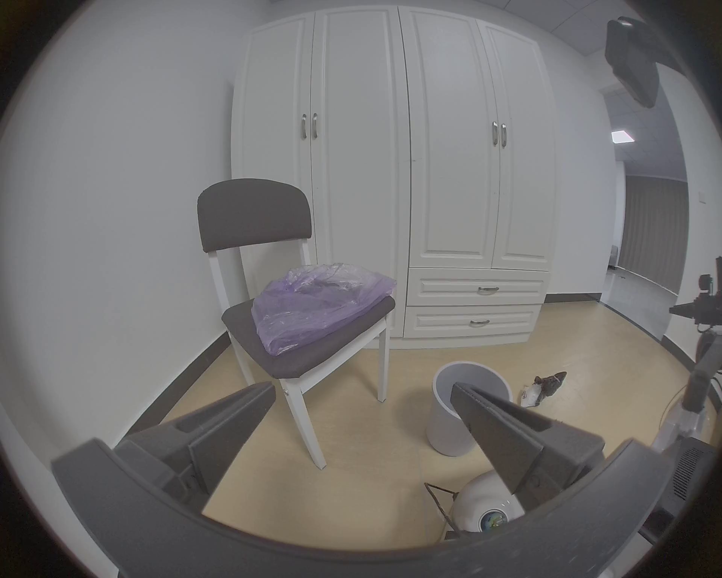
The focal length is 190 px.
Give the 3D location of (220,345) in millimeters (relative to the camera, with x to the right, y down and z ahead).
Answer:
(-797, 318, 937)

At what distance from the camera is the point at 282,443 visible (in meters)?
0.515

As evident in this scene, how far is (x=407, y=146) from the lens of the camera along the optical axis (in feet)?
2.124

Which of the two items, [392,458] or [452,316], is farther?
[452,316]

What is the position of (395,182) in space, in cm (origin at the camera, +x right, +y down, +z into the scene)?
(13.7, -42.2, 70.3)

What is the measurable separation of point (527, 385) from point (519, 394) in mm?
81

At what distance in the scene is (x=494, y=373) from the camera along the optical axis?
19.12 inches

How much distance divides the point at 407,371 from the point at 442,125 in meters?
1.068

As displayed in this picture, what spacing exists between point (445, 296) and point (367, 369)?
49.9 cm

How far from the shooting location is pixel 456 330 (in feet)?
3.041

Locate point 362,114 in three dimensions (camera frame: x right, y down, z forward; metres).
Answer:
(0.007, -0.690, 0.609)

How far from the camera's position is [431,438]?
0.492 metres

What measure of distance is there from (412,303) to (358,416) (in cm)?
53.4

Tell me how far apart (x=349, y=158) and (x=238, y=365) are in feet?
3.591

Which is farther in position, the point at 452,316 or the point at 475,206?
the point at 452,316

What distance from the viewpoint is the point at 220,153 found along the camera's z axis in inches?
29.09

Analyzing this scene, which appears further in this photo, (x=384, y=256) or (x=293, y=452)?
(x=384, y=256)

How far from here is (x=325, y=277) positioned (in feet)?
1.905

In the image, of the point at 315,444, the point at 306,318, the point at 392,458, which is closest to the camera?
the point at 306,318

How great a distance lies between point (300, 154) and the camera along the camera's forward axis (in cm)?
68.1

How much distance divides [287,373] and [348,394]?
0.538m

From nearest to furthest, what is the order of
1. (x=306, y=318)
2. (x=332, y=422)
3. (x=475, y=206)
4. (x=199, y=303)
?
(x=306, y=318)
(x=332, y=422)
(x=475, y=206)
(x=199, y=303)

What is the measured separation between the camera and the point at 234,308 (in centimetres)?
50.4
